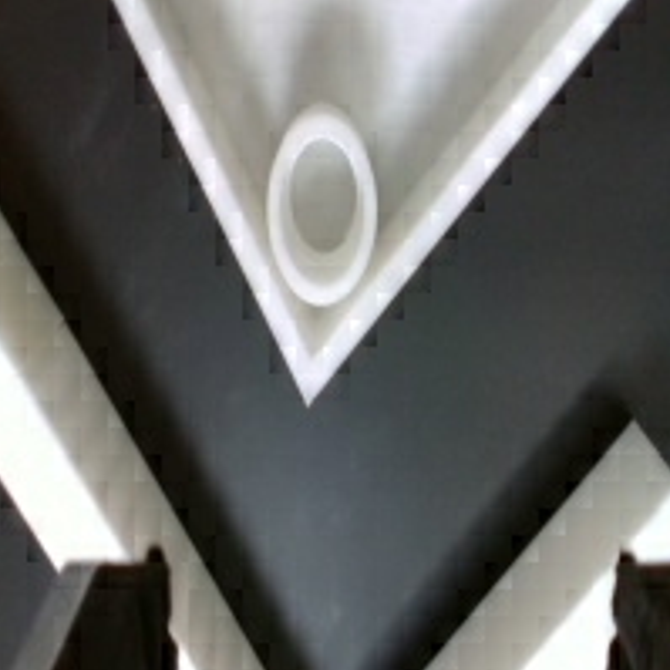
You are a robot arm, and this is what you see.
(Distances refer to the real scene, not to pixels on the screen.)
### How far would I have to move to get from point 604,345 to point 351,186 in a straight line? Roughly is fine. Don't use digits.
one hundred one millimetres

### Determine the distance from the round socket at pixel 324,207 to the tray at pixel 210,45. Roughly is fine. Don't use digits.
forty-six millimetres

### How far off is the tray at pixel 210,45 from whoever took this picture? Roughly is fine. Don't use digits.
one hundred seventy-one millimetres

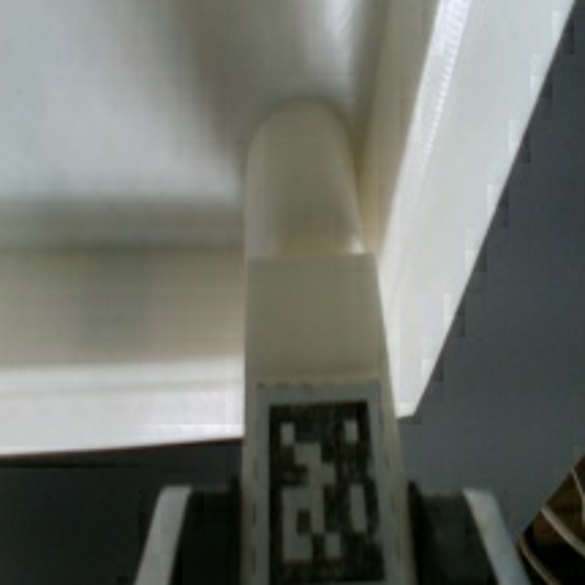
### How far would I have to move to get from point 36,148 to the leg at pixel 308,289 in a straight line? Roughly is fine. Don't use digits.
eighty-five millimetres

### Determine the distance from point 502,292 to point 12,496. Roughly is fine. Don't use digits.
two hundred thirty-seven millimetres

### How far off is the leg at pixel 308,289 from whoever took this picture? Roughly is fine. Don't use digits.
eighty-six millimetres

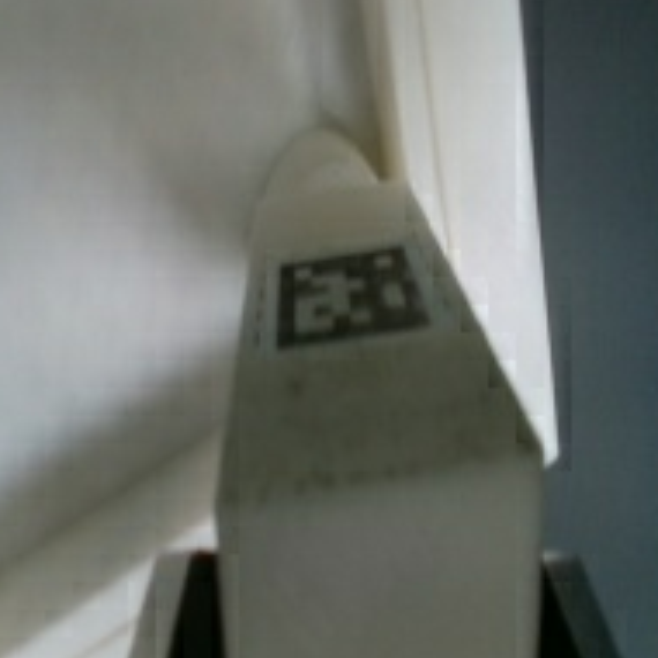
### How far would I have to move to get from point 233,233 to point 174,323 in a straight line? Roughly is fine. Don't use digits.
twenty millimetres

### Determine the distance from point 271,154 to point 417,46. Roughly is fine. Don't use digits.
forty-two millimetres

### How far off is point 417,46 from whoever took this picture? Roughly is fine. Don't use digits.
one hundred eleven millimetres

